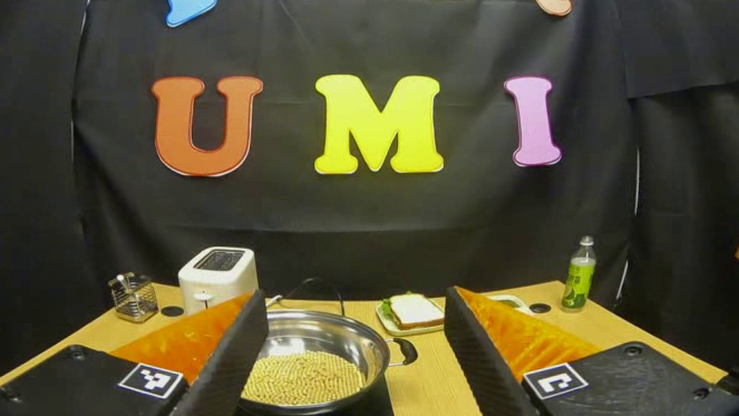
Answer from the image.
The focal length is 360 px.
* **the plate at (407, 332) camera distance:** 673 millimeters.
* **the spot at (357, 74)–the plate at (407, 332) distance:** 739 millimeters.
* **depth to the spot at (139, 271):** 861 millimeters.
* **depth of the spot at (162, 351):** 89 millimeters.
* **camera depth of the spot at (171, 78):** 811 millimeters.
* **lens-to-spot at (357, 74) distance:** 899 millimeters.
